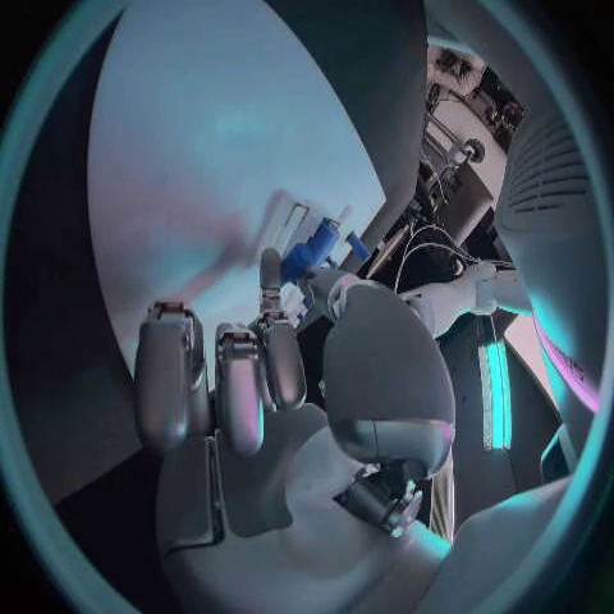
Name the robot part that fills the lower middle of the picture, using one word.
Hand

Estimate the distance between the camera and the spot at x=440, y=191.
108.0 cm

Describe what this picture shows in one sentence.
A wide-angle wrist camera view shows a grey robotic hand in front of a pale, glossy surface with blue and white objects near its fingertips, and cables and equipment in the background.

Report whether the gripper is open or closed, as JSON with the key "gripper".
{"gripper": "open"}

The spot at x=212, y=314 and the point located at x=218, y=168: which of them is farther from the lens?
the spot at x=212, y=314

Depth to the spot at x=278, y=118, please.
7.1 cm

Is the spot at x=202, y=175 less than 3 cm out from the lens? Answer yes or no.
no

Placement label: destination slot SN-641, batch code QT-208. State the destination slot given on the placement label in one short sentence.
The destination slot is SN-641.

